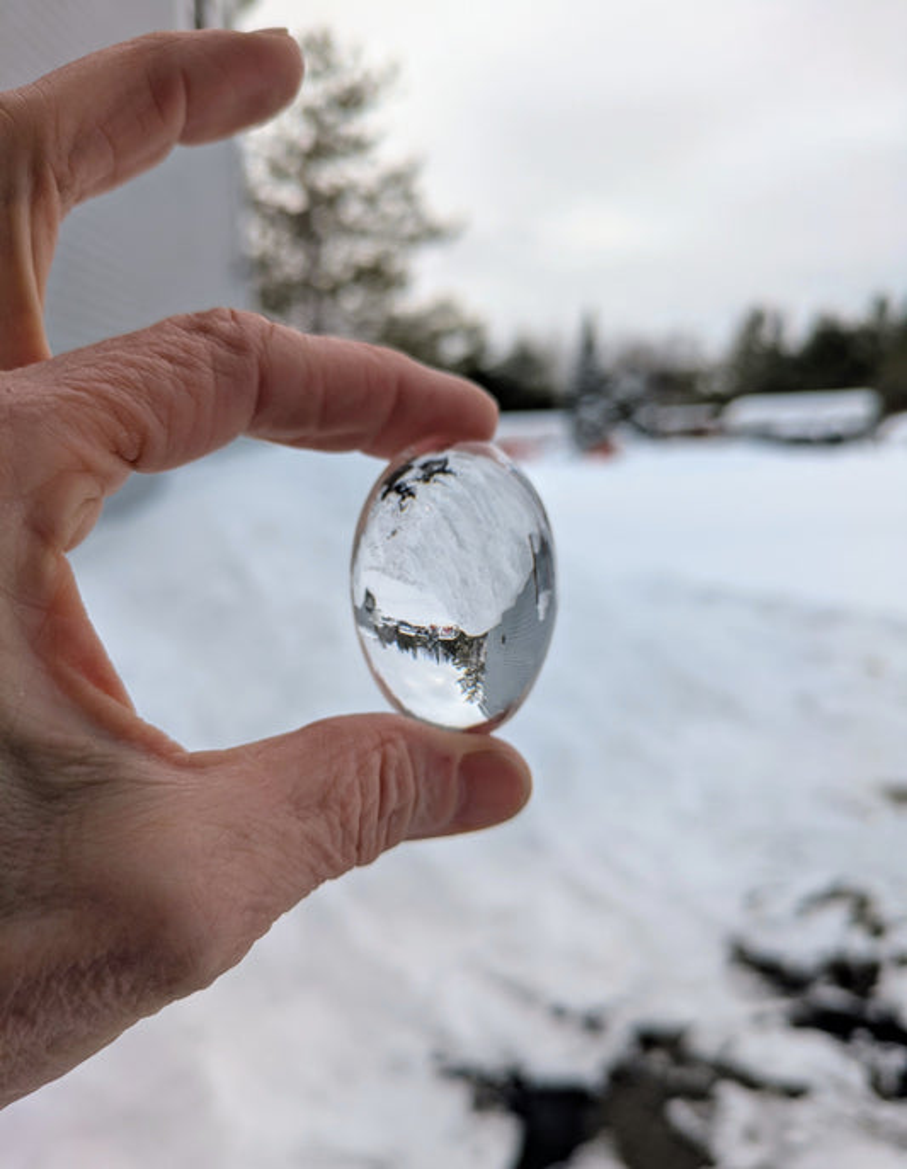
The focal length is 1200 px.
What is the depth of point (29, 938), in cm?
14.7
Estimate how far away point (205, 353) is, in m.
0.171
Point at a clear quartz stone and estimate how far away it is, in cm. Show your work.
Location: (453, 586)
Endpoints: (453, 446), (463, 729)
Apparent span = sqrt((463 - 453)^2 + (729 - 446)^2) = 283 px
True span ≈ 4.5 cm
Distance = focal length * true span / apparent span = 1200 * 4.5 / 283 = 19.1 cm
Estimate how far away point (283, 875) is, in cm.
16.5
